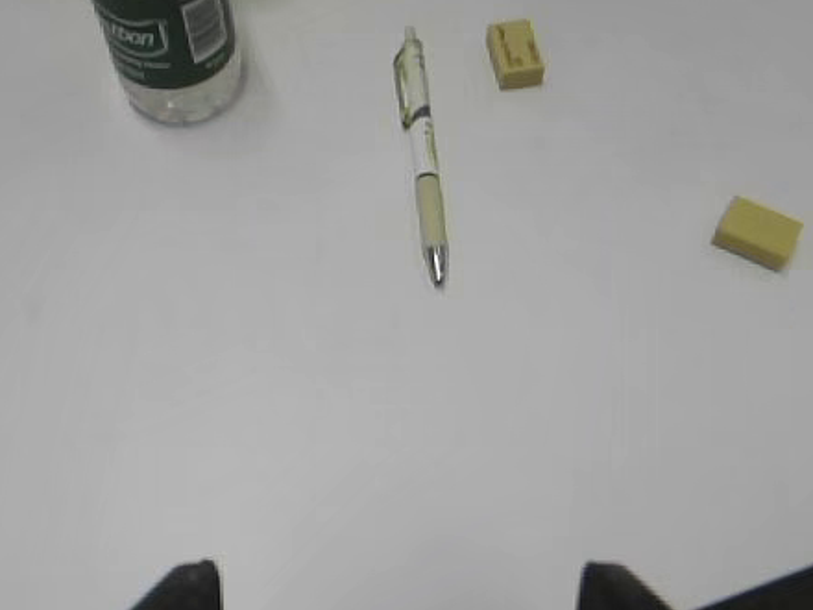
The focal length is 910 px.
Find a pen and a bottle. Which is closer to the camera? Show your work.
Pen: at (409, 61), depth ≈ 44.0 cm
Bottle: at (167, 24), depth ≈ 37.9 cm
Compare the depths: 37.9 < 44.0
Answer: bottle
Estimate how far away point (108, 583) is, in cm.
33.6
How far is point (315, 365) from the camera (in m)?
0.376
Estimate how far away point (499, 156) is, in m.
0.424
